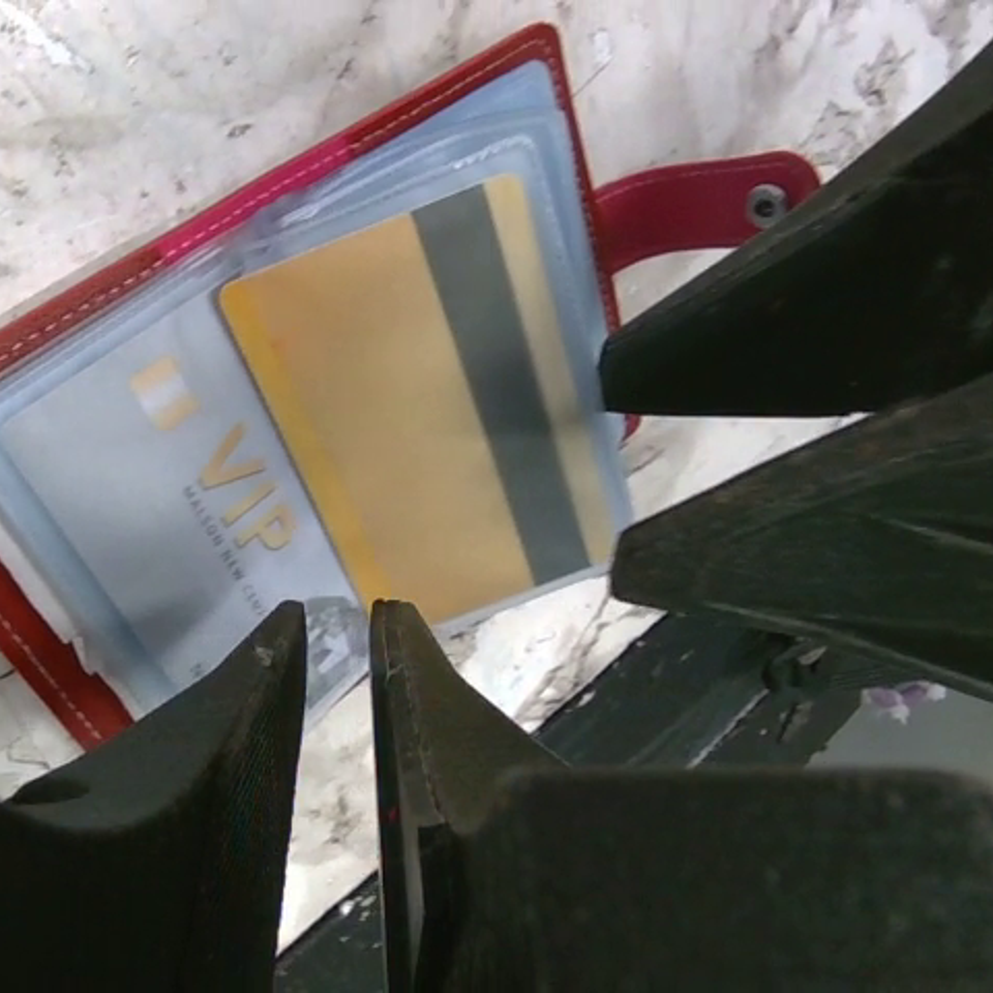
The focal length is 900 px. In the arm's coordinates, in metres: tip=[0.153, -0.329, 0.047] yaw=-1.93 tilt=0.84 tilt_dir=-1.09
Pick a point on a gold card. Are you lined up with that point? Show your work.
Gold card: at (396, 329)
Where the gripper would land if lowered straight down: (257, 573)
Offset right in the picture: about 0.021 m
Offset up in the picture: about 0.045 m
Picture right, in the arm's axes = (cos(yaw), sin(yaw)) = (cos(-1.93), sin(-1.93)) = (-0.352, -0.936)
Picture up, in the arm's axes = (-sin(yaw), cos(yaw)) = (0.936, -0.352)
Move = offset right * picture right + offset up * picture up = 0.021 * (-0.352, -0.936) + 0.045 * (0.936, -0.352) = (0.035, -0.035) m
New position = tip + move = (0.153, -0.329) + (0.035, -0.035) = (0.188, -0.364) m
Distance to move = sqrt(0.035^2 + (-0.035)^2) = 0.049 m
Lined up (within 0.02 m)? 0.049 >= 0.02, so no
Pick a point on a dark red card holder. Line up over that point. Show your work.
Dark red card holder: at (663, 212)
Where the gripper would land if lowered straight down: (257, 573)
Offset right in the picture: about 0.110 m
Offset up in the picture: about 0.067 m
Picture right, in the arm's axes = (cos(yaw), sin(yaw)) = (cos(-1.93), sin(-1.93)) = (-0.352, -0.936)
Picture up, in the arm's axes = (-sin(yaw), cos(yaw)) = (0.936, -0.352)
Move = offset right * picture right + offset up * picture up = 0.110 * (-0.352, -0.936) + 0.067 * (0.936, -0.352) = (0.024, -0.127) m
New position = tip + move = (0.153, -0.329) + (0.024, -0.127) = (0.177, -0.456) m
Distance to move = sqrt(0.024^2 + (-0.127)^2) = 0.129 m
Lined up already (within 0.02 m)? 0.129 >= 0.02, so no
